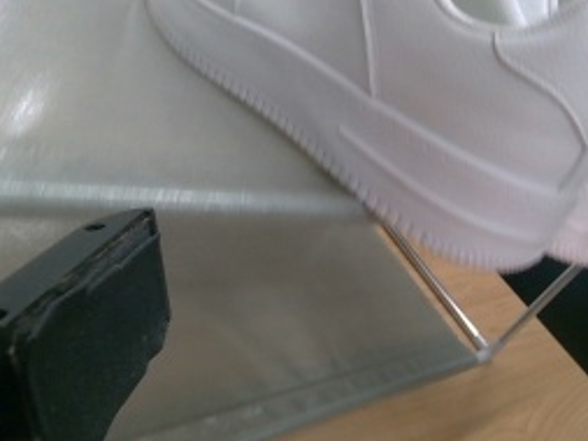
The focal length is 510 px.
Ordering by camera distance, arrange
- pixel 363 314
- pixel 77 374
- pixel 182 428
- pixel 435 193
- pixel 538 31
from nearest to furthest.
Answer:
pixel 77 374
pixel 538 31
pixel 435 193
pixel 182 428
pixel 363 314

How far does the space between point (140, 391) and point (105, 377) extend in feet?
0.85

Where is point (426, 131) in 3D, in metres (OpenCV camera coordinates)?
(0.047, -0.032, 0.176)

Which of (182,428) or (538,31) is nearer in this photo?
(538,31)

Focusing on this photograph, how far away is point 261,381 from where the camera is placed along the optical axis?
14.15 inches

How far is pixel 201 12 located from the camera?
246 mm

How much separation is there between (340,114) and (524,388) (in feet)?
1.38

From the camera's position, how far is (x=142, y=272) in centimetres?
8.9

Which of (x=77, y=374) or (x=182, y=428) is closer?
(x=77, y=374)

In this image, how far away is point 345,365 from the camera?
40.4 centimetres

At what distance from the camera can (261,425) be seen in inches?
13.05

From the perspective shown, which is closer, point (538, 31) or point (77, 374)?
point (77, 374)

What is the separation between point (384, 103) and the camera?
18.5cm

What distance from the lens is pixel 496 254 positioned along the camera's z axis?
173 mm

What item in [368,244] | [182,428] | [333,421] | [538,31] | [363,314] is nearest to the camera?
[538,31]

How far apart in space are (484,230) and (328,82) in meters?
0.08

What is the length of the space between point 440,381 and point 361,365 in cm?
8.6

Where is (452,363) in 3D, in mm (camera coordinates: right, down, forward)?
(152, 138, 464)

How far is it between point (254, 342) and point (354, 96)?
24.2 centimetres

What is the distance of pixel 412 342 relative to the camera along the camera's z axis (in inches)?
18.20

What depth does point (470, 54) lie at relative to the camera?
0.534 ft

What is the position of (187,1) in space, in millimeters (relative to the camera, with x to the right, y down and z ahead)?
(-49, -104, 253)
